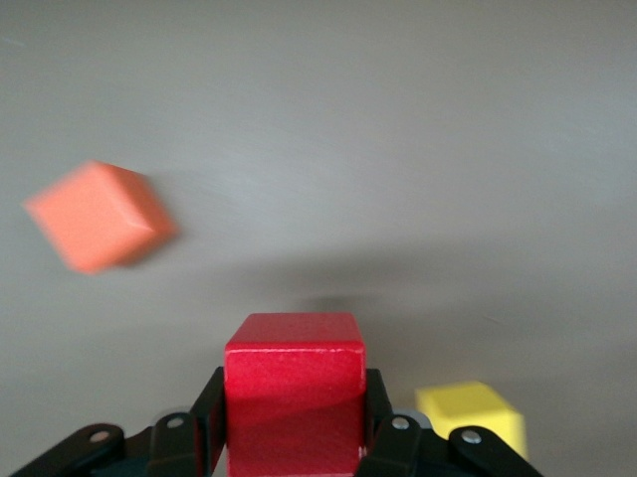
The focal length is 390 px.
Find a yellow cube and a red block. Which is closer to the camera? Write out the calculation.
Yellow cube: at (459, 404), depth ≈ 27.2 cm
Red block: at (295, 365), depth ≈ 13.2 cm
Compare the depths: 13.2 < 27.2
Answer: red block
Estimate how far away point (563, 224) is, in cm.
29.3
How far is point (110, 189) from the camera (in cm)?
22.5
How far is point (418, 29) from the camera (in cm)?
27.8
